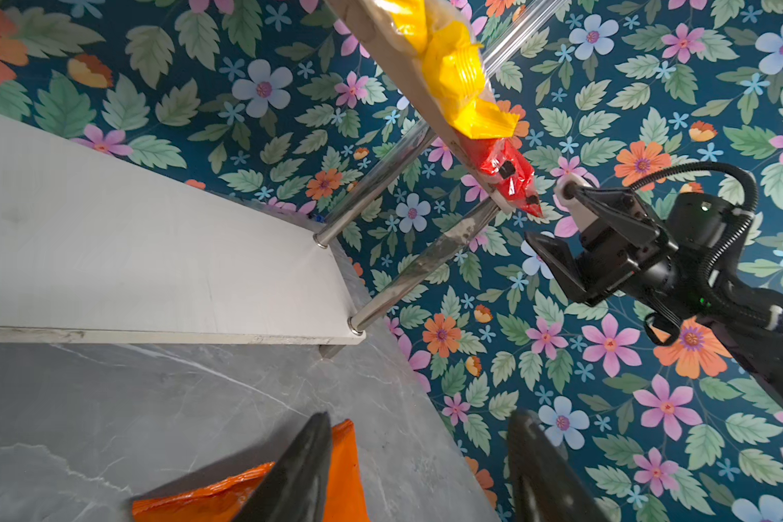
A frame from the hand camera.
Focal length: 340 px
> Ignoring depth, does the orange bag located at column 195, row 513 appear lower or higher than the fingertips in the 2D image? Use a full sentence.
In the 2D image, the orange bag located at column 195, row 513 appears lower than the fingertips.
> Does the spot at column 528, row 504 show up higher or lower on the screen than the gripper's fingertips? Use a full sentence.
In the shot, the spot at column 528, row 504 appears lower than the gripper's fingertips.
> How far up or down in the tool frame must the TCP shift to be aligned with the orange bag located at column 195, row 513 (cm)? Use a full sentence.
In gripper coordinates, the vertical correction needed to align with the orange bag located at column 195, row 513 is 20.1 centimetres down.
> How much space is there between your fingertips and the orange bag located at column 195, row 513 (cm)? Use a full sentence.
The straight-line distance between the gripper tips and the orange bag located at column 195, row 513 is 27.5 centimetres.
